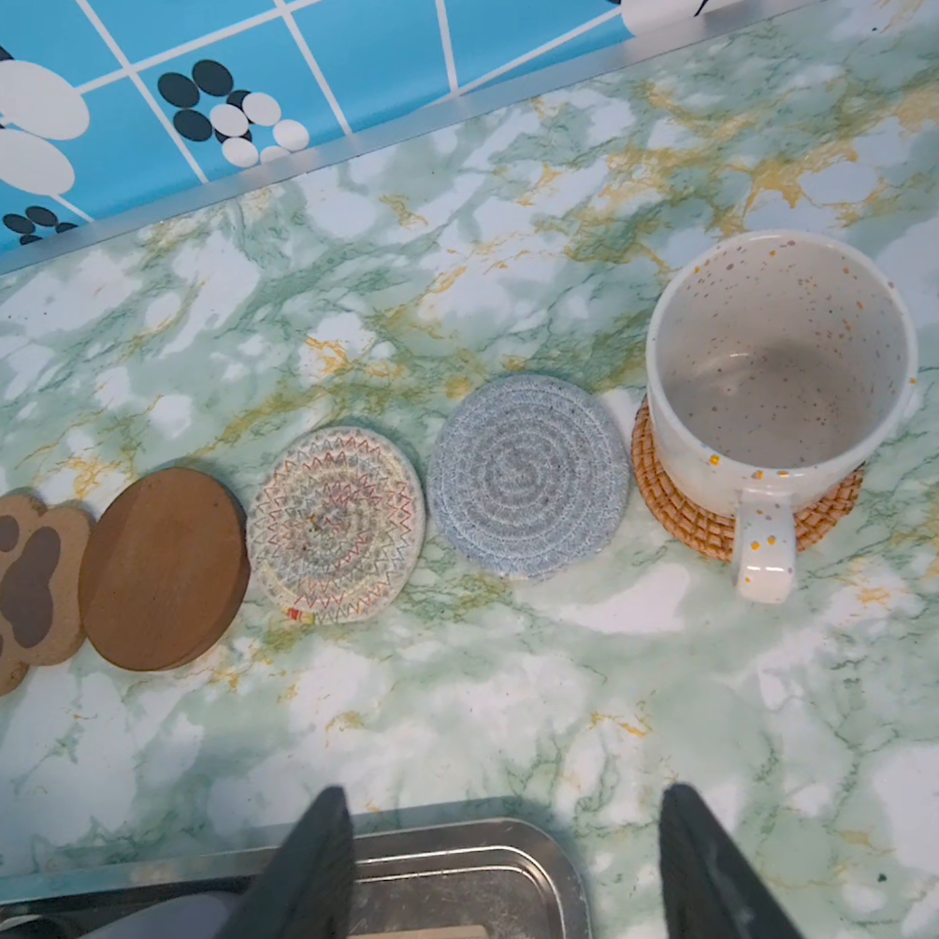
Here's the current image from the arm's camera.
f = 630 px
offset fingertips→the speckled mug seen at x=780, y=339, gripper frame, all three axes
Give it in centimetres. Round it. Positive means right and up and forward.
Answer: [13, 1, 23]
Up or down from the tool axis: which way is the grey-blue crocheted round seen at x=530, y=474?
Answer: down
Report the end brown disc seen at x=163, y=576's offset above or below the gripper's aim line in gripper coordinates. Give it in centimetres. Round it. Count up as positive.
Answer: -13
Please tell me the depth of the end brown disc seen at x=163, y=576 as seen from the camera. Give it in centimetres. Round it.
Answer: 36
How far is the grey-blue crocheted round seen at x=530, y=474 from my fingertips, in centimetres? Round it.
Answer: 24
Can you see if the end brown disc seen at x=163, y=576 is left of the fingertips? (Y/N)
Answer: Y
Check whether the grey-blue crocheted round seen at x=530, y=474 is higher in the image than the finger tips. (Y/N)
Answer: Y
